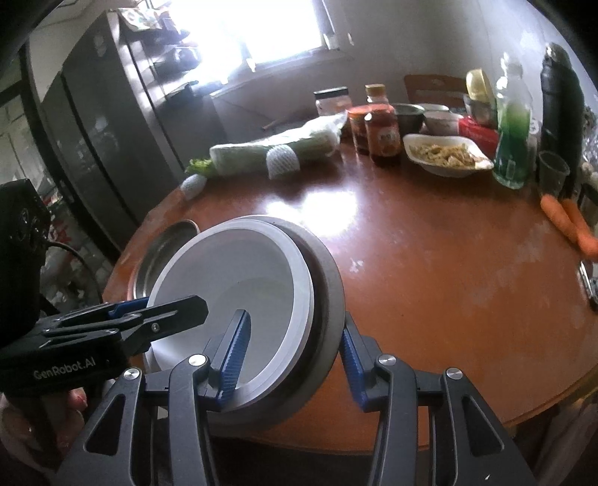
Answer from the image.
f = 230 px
What depth would a depth sensor at the camera report for the surface at 404,142? Answer in a sentence.
The surface at 404,142 lies at roughly 368 millimetres from the camera.
What's the distance from my viewpoint to the surface at 291,111? Answer in a sentence.
The surface at 291,111 lies at roughly 1226 millimetres from the camera.
how far is it the surface at 177,100 to the surface at 492,230
Answer in a sentence.
The distance separating the surface at 177,100 and the surface at 492,230 is roughly 1234 millimetres.
From this vantage point, how far off is the surface at 151,289? Answer in a sentence.
In camera coordinates, the surface at 151,289 has a depth of 283 millimetres.
In three-dimensional space, how far apart are the surface at 151,289 and the surface at 291,111? Reply in plain English.
Straight-line distance, the surface at 151,289 to the surface at 291,111: 1344 millimetres.
Okay, the surface at 174,236 versus the surface at 177,100: which one's closer to the camera? Answer in a sentence.
Between the surface at 174,236 and the surface at 177,100, the one that comes first in depth is the surface at 174,236.
What is the depth value of the surface at 492,230? Answer in a sentence.
The surface at 492,230 is at a depth of 212 millimetres.
